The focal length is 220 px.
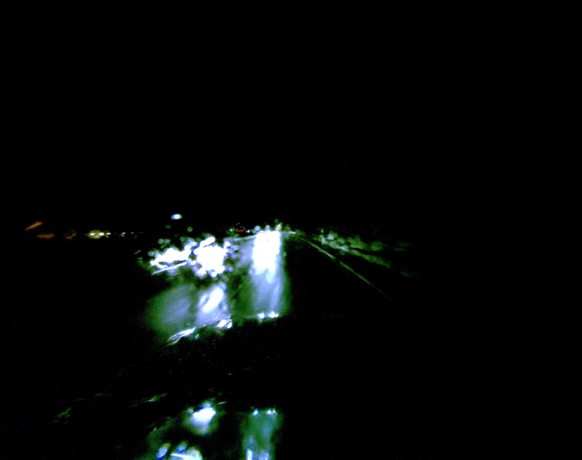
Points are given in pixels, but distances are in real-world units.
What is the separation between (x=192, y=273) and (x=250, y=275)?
2.19 meters

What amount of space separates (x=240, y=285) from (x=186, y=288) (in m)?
2.78

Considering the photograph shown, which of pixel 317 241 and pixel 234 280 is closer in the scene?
pixel 234 280

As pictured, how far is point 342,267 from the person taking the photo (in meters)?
8.68

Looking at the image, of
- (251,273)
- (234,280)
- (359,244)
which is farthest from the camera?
(359,244)

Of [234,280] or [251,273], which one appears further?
[251,273]

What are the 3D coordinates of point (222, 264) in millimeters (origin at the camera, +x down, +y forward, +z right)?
(1303, 8008, -2653)

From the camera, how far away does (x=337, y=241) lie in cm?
1564

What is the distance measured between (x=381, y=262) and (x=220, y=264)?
5.73 m

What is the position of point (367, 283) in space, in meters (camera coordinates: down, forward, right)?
(1.49, 5.99, 1.98)

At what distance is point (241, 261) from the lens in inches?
395

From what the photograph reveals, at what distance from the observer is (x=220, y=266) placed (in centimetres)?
797

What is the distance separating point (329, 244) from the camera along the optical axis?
18355mm

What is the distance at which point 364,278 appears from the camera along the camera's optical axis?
671 cm

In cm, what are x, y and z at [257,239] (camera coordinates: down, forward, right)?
(142, 2864, -491)

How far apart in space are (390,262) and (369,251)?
7.32ft

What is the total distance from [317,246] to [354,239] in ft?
25.7

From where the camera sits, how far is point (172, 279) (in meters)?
6.94

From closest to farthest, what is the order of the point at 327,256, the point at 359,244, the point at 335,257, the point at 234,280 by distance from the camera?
1. the point at 234,280
2. the point at 359,244
3. the point at 335,257
4. the point at 327,256

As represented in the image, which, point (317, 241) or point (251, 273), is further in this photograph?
point (317, 241)

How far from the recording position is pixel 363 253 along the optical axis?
32.3ft

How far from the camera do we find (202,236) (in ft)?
26.0

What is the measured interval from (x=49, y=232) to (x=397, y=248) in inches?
1722
